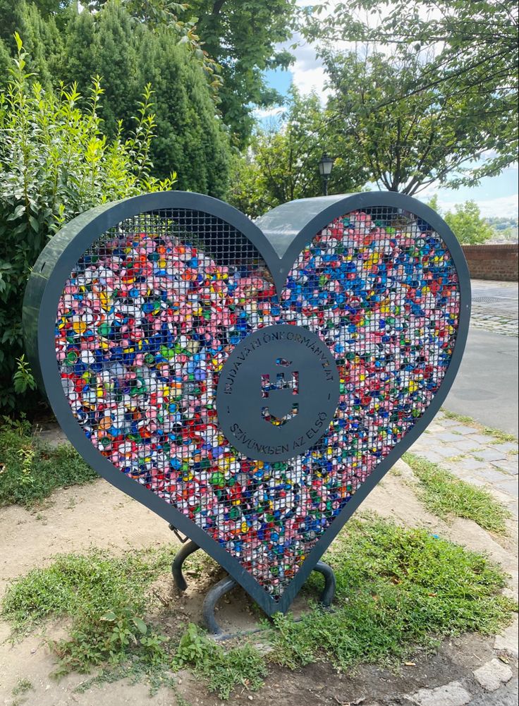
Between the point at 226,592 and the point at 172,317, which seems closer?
the point at 172,317

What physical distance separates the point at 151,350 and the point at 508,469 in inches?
152

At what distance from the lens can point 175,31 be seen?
27.1ft

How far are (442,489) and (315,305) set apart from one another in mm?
2466

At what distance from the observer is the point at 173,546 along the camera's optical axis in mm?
3367

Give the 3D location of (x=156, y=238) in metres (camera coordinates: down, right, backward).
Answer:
(-0.46, -0.41, -2.22)

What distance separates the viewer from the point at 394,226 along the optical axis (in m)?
2.67

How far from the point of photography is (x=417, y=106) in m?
11.2

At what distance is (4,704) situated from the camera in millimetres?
2164

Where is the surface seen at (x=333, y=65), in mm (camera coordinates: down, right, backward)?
(-6653, 1720, -12961)

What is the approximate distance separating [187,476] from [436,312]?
4.80 ft

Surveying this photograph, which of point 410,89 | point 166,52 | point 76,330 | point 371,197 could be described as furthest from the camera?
point 410,89

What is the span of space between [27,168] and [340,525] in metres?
3.40

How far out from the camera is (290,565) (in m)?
2.79

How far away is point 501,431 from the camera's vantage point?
589 centimetres

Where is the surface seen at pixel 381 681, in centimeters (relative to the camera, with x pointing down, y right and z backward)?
(143, 53, -243)

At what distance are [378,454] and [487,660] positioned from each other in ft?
3.44

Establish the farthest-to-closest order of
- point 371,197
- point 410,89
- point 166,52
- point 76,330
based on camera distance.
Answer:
point 410,89 → point 166,52 → point 371,197 → point 76,330

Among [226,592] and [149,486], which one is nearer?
[149,486]

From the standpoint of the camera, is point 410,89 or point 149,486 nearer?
point 149,486

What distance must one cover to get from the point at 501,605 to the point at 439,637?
0.48 metres

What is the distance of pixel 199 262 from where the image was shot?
2.31 metres

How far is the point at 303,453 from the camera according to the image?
2.67m
